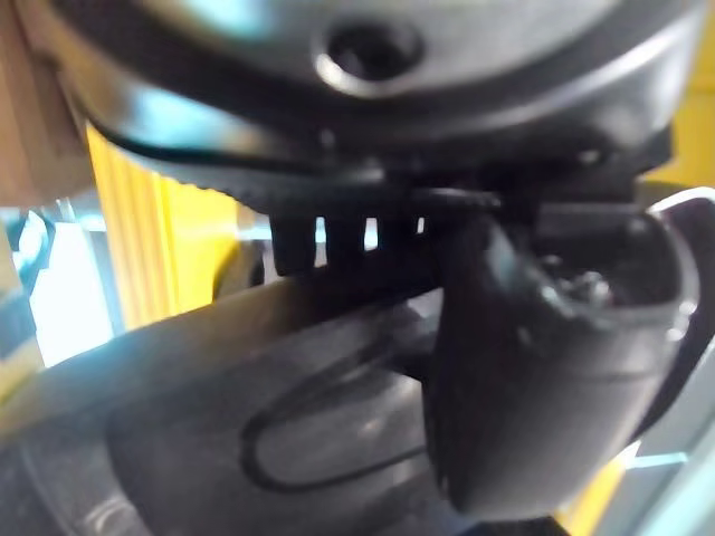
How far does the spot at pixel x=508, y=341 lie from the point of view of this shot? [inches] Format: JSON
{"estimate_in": 2.1}

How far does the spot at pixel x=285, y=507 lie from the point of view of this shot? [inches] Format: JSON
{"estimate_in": 4.1}

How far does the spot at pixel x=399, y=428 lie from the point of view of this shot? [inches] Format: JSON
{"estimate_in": 4.2}

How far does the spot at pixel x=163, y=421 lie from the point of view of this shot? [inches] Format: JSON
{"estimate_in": 3.2}

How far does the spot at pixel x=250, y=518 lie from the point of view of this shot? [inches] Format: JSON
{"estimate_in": 3.9}

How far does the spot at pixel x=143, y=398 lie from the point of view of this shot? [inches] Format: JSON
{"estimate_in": 3.0}

